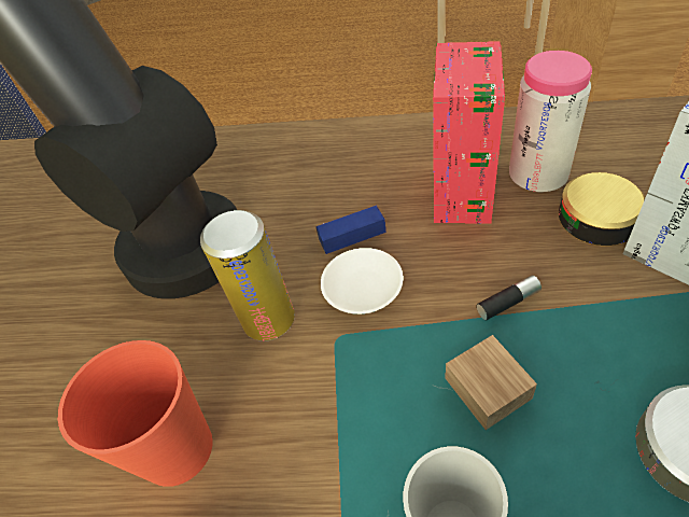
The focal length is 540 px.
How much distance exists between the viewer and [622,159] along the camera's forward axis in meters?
0.632

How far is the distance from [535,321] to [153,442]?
345mm

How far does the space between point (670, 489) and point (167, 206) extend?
489 mm

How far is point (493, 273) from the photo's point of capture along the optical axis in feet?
1.803

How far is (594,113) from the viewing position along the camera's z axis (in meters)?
0.696

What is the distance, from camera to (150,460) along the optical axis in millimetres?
394

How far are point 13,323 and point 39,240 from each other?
0.399ft

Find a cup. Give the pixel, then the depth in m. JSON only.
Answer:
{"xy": [131, 407], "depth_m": 0.456}

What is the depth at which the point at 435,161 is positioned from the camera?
53.7 centimetres

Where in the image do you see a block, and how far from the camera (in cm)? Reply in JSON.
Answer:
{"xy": [351, 229], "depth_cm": 58.3}

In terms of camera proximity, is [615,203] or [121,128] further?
[615,203]

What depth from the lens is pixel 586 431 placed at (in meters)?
0.432

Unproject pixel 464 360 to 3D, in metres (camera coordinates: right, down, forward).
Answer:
(0.104, 0.088, 0.459)

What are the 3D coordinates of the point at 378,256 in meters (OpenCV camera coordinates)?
(0.036, -0.002, 0.566)

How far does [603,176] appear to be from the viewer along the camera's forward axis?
57.0 cm

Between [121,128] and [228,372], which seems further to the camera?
[228,372]

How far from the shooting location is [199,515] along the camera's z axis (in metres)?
0.436

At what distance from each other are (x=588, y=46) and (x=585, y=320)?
3.953 feet
